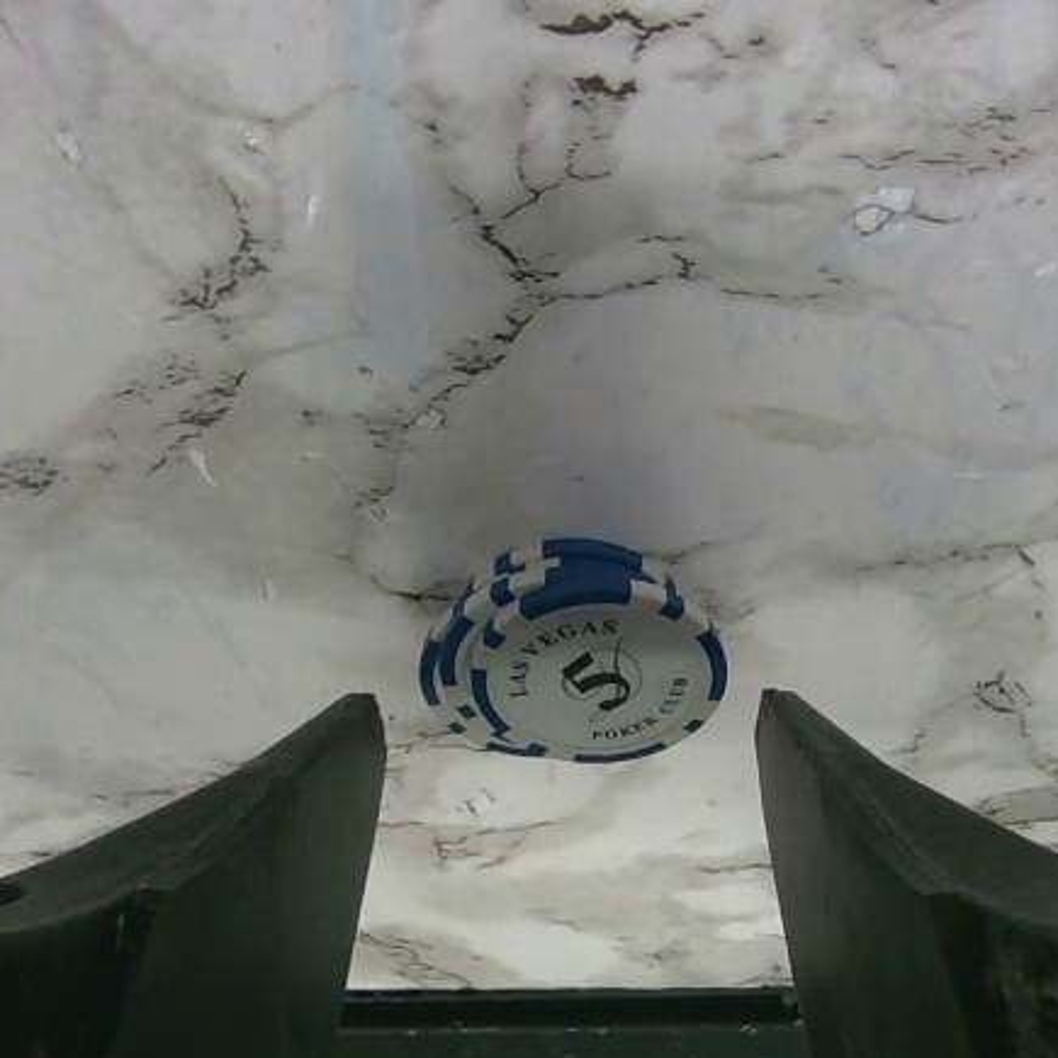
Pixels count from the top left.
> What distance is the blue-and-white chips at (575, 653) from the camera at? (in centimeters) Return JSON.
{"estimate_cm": 14.4}
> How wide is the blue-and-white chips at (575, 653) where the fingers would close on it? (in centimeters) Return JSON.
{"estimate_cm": 4.7}
